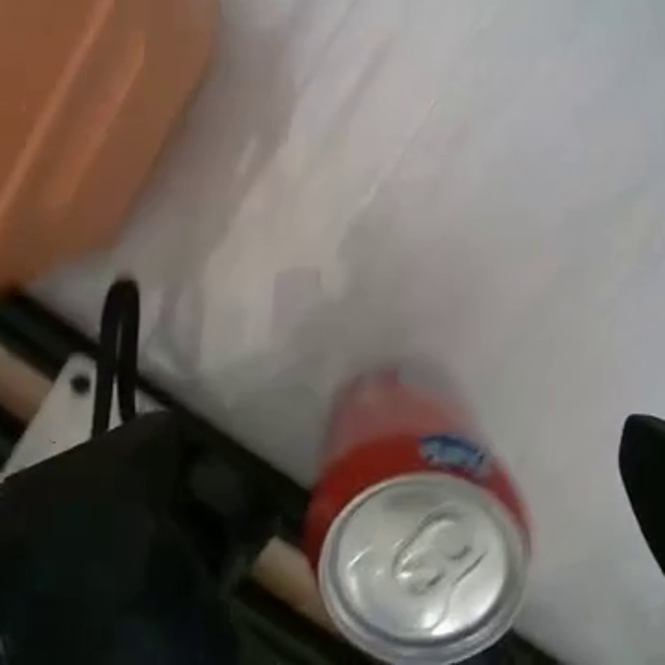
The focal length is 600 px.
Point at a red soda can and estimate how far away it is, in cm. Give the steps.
Location: (418, 536)
Endpoints: (307, 553), (510, 485)
Span in pixels = sqrt((510 - 307)^2 + (553 - 485)^2) = 214 px
Real span: about 5.7 cm
Distance from the camera = focal length * real span / span in pixels = 600 * 5.7 / 214 = 16.0 cm
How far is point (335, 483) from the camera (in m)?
0.165
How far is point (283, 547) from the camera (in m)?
0.271
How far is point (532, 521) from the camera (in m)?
0.280
